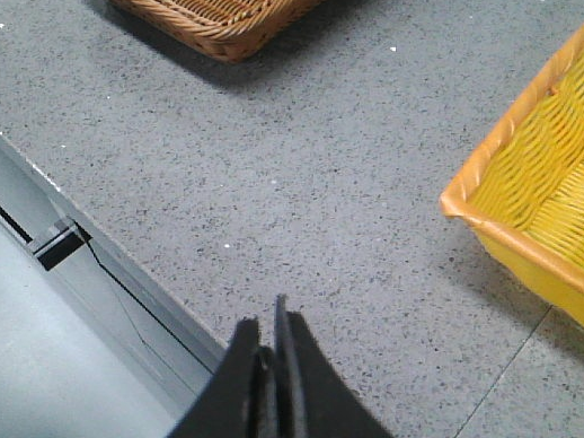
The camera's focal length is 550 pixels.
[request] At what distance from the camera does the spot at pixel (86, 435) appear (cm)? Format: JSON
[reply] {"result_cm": 110.3}
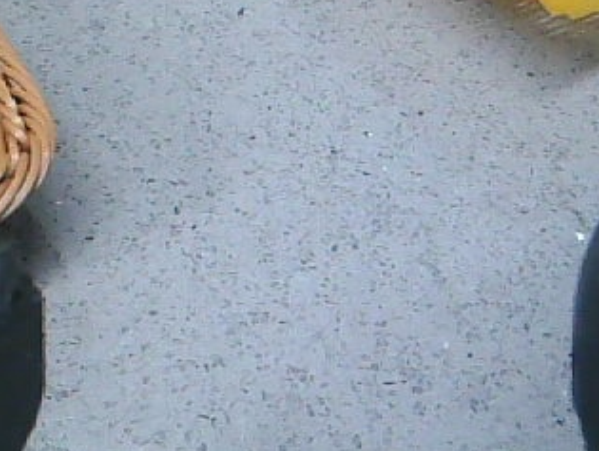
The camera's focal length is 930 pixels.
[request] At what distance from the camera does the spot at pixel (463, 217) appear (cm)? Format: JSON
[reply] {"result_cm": 36.2}
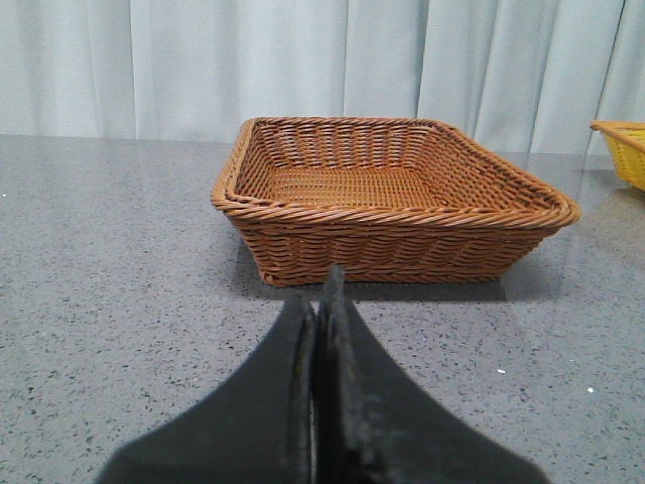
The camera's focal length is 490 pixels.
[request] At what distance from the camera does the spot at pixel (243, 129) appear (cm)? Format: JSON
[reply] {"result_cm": 52.9}
